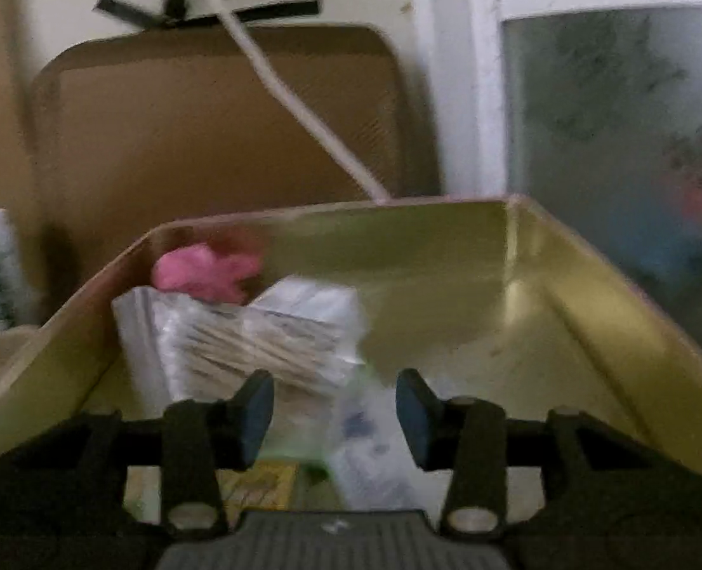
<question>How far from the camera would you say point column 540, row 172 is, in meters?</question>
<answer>About 0.404 meters</answer>
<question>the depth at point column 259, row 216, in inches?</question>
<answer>About 14.0 inches</answer>
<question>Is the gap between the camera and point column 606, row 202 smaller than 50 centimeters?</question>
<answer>Yes</answer>
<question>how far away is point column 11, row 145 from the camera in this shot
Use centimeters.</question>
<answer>About 34.5 centimeters</answer>
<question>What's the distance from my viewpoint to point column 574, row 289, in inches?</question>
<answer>About 10.9 inches</answer>
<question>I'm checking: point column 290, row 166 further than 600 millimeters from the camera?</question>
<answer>No</answer>
